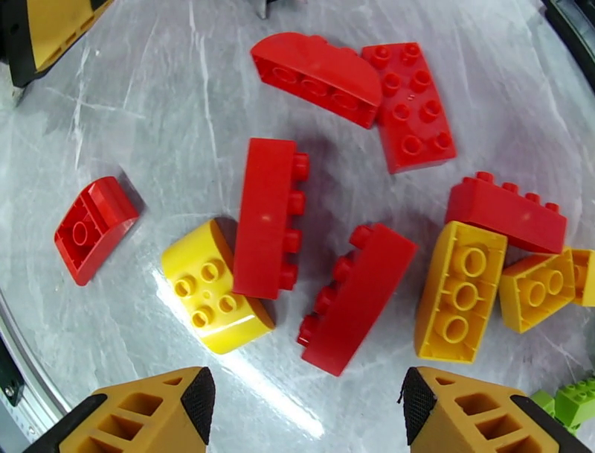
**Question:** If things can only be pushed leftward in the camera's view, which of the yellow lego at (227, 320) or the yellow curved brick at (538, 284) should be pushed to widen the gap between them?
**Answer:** the yellow lego

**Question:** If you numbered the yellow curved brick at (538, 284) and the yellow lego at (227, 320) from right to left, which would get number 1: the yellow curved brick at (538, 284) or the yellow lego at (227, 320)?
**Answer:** the yellow curved brick

